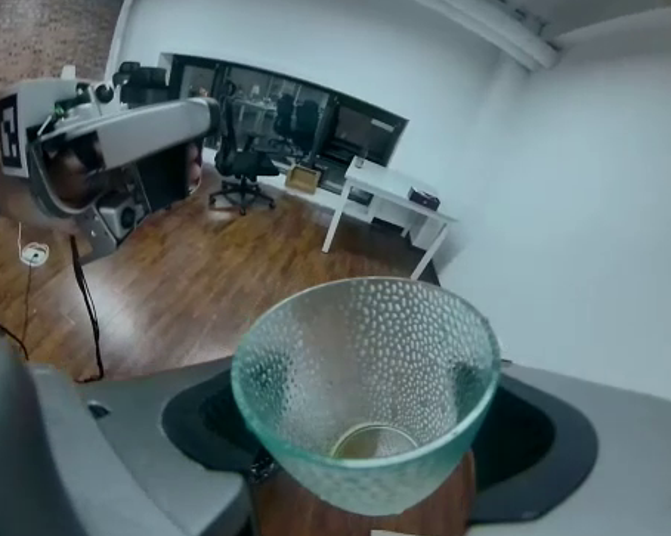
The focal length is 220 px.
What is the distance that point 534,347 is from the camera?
2.427ft

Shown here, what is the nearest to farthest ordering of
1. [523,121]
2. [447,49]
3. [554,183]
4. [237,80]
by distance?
[554,183] → [523,121] → [447,49] → [237,80]

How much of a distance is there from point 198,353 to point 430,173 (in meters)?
2.400

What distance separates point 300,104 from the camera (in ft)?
6.930

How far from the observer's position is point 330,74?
5.688ft

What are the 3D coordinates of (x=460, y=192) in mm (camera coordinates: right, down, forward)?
(1153, -698, 1806)

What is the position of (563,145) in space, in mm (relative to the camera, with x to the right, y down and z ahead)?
(1208, -647, 725)

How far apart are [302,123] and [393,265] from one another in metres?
1.881

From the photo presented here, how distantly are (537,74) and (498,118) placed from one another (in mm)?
496

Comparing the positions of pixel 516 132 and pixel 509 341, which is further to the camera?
pixel 516 132

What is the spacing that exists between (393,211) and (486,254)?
1304 millimetres

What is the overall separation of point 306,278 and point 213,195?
1.181 m

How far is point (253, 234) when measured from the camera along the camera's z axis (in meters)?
1.737

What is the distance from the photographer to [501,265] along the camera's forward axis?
111.8 cm

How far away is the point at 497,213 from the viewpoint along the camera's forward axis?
126.5cm

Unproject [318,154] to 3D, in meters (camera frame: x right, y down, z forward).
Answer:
(-0.227, -1.336, 2.461)

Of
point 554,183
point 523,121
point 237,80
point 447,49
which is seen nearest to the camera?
point 554,183

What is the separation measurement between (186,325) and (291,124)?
7.549 feet

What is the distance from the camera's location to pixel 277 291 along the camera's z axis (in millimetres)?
1385

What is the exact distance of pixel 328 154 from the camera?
251.4cm

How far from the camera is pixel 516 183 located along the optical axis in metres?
1.107

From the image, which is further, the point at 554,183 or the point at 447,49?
the point at 447,49

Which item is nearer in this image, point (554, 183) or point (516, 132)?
point (554, 183)
